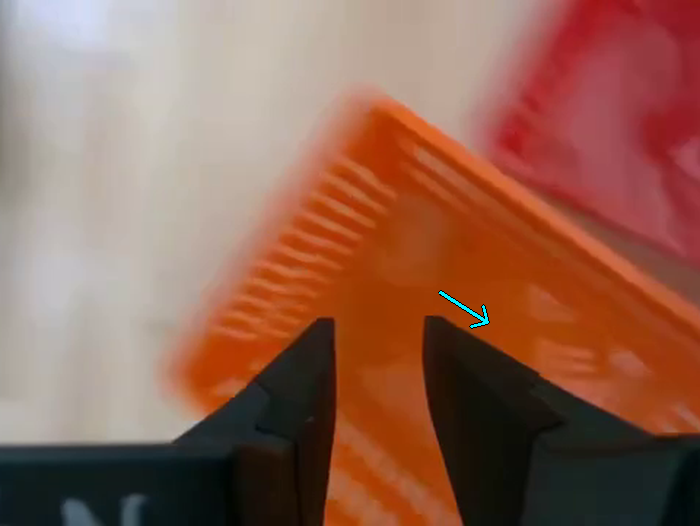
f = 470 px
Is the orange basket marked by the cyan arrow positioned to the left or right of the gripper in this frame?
right
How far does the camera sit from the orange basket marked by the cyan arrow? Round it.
6 inches
